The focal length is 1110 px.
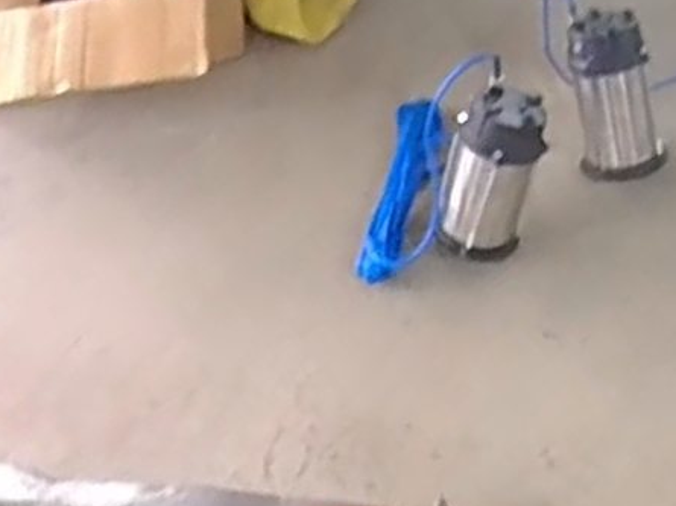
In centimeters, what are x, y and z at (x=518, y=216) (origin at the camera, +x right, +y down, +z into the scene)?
(27.0, -5.3, 163.7)

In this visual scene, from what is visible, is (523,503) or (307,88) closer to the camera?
(523,503)

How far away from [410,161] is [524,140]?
220mm

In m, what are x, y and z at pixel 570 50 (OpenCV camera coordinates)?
(0.343, -0.299, 1.596)

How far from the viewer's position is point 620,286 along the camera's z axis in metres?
1.615

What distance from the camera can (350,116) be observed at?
1972 mm

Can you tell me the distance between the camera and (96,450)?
1719 millimetres

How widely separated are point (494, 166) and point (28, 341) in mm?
805

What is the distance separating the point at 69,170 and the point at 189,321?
1.246ft

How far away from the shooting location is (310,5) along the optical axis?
79.32 inches

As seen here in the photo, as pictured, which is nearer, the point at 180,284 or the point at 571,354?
the point at 571,354

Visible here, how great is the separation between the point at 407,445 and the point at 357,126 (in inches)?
24.51

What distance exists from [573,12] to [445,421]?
0.626 metres

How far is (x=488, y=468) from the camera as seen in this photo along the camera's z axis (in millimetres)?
1560

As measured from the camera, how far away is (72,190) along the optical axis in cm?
196.5

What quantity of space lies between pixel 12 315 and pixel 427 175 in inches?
27.62

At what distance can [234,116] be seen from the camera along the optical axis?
2.004 metres

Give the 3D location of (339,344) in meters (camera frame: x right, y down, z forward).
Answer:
(0.005, 0.134, 1.666)

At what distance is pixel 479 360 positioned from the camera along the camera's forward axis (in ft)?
5.260

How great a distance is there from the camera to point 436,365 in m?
1.603

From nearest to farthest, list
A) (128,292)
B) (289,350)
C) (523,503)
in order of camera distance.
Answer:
(523,503), (289,350), (128,292)

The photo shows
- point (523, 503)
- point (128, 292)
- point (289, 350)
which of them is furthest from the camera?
point (128, 292)

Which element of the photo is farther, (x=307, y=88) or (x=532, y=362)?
(x=307, y=88)
